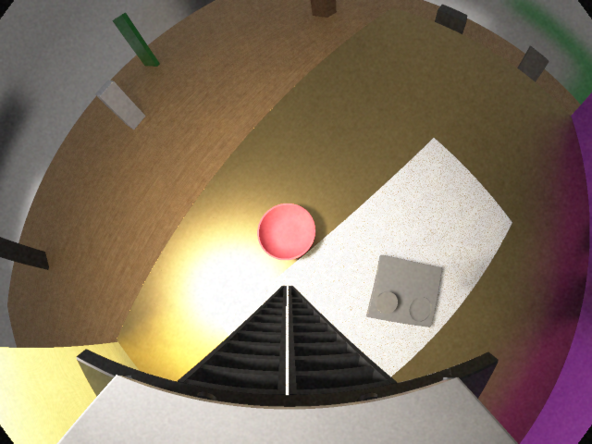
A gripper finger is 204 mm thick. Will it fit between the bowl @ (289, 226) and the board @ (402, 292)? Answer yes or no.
no
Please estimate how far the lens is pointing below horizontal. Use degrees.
71
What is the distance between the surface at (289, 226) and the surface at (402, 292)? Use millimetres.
226
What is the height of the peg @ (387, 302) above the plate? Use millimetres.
12
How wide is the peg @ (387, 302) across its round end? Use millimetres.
35
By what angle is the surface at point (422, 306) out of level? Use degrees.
0
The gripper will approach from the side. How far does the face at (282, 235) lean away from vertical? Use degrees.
90
